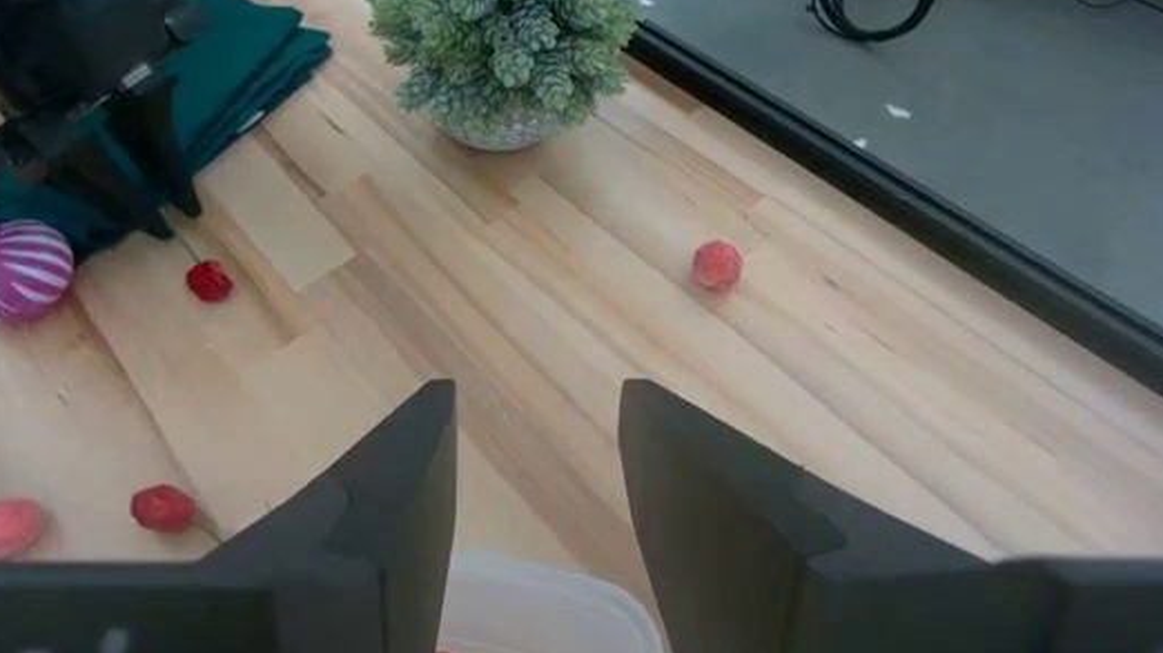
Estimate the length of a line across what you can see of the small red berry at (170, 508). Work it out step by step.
Actual span ~ 2.5 cm
Edges: (132, 508), (194, 508)
Span in the image = 194 - 132 = 62 px
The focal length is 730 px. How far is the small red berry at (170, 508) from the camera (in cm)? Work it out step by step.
Depth = focal length * actual span / span in the image = 730 * 2.5 / 62 = 29.4 cm
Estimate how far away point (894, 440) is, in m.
0.35
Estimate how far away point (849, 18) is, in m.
1.96
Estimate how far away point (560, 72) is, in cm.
36.6
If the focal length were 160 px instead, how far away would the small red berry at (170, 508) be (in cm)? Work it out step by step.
Depth = focal length * actual span / span in the image = 160 * 2.5 / 62 = 6.5 cm
